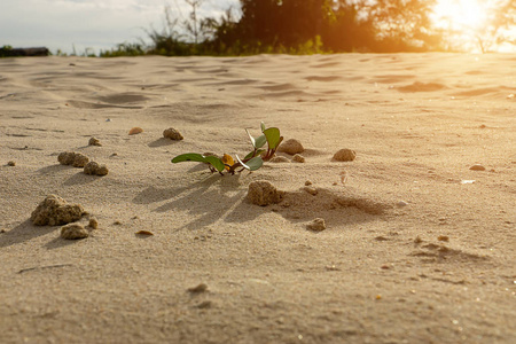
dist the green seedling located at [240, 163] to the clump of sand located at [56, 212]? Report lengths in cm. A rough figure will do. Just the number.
25
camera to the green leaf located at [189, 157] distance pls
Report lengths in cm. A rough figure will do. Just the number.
102
